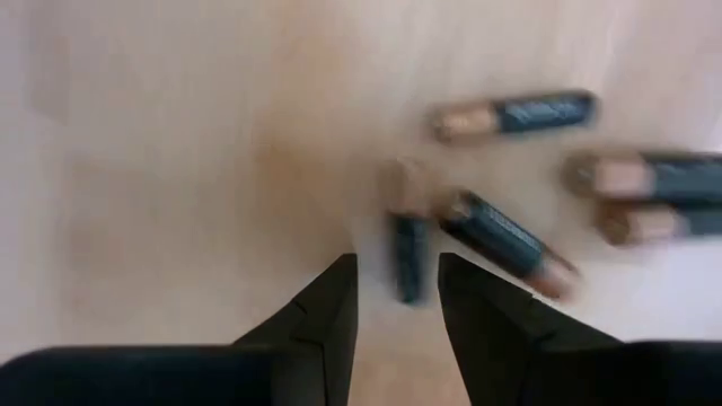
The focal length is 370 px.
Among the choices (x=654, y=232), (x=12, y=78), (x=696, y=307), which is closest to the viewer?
(x=12, y=78)

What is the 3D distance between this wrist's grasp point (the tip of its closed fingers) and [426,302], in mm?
15

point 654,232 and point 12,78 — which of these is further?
point 654,232

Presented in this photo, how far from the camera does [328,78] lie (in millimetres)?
88

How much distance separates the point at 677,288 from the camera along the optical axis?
4.99 inches

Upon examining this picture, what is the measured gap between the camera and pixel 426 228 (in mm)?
102

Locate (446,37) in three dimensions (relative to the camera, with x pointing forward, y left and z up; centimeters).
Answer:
(8.9, -2.1, 4.1)

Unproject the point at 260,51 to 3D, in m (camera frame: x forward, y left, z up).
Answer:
(0.084, 0.024, 0.036)

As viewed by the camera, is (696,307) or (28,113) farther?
(696,307)

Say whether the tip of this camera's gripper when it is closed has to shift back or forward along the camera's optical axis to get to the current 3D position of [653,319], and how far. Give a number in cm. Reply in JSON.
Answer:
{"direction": "forward", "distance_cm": 2.1}

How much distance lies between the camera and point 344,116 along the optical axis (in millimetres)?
91

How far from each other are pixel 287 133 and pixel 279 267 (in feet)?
0.12

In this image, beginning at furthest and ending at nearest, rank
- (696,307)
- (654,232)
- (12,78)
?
(696,307) → (654,232) → (12,78)

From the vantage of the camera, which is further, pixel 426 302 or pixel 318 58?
pixel 426 302

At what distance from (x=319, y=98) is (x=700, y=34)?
0.10 metres

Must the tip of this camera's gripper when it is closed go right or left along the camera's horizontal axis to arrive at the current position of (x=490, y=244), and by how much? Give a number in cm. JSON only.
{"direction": "right", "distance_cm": 2.4}

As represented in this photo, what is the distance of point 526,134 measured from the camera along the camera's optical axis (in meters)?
0.10

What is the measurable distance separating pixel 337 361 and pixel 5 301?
0.09 metres

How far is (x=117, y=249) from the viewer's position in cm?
8.8

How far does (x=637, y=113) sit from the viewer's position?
0.339 ft

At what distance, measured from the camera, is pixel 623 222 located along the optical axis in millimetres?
101

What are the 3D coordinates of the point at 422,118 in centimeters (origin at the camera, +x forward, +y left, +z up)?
(9.3, -1.5, 2.2)

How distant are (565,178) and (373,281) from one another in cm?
6.2

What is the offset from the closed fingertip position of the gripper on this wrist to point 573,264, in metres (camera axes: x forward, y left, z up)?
(0.005, -0.056, 0.000)

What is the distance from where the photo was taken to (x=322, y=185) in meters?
0.10

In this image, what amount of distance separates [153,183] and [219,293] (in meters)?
0.03
